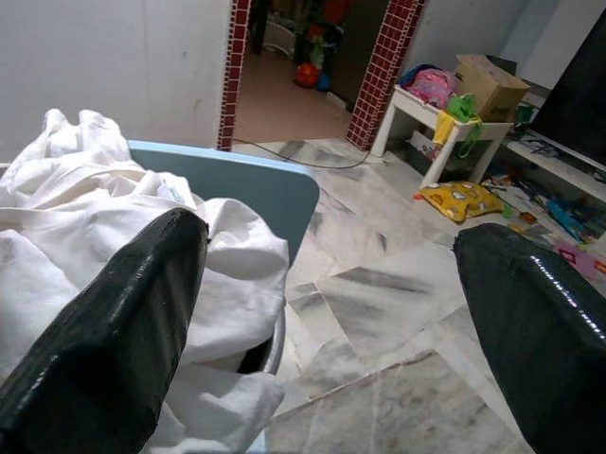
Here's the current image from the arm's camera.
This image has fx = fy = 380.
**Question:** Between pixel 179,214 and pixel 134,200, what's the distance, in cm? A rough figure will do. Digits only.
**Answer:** 20

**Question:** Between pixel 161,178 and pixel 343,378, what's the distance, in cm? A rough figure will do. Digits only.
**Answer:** 77

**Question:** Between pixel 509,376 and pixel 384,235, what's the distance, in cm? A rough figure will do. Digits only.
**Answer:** 143

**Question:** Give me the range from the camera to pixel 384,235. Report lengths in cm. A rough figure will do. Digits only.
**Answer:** 148

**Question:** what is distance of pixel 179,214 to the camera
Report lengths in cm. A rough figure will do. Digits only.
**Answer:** 10

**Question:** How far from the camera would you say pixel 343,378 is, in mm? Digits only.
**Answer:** 962

